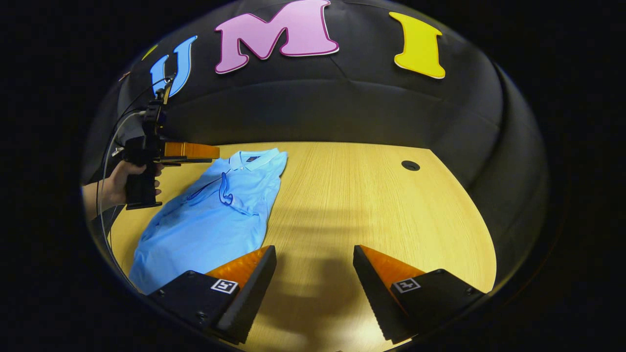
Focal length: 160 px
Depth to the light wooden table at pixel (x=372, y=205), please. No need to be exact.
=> 283 mm
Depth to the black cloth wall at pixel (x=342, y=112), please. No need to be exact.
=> 423 mm
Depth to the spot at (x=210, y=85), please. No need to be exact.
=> 333 mm
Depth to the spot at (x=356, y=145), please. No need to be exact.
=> 499 mm
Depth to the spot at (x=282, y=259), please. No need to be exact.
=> 199 mm
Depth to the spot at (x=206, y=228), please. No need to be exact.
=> 242 mm
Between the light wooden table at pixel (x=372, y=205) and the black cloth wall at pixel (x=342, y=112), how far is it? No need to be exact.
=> 317 mm
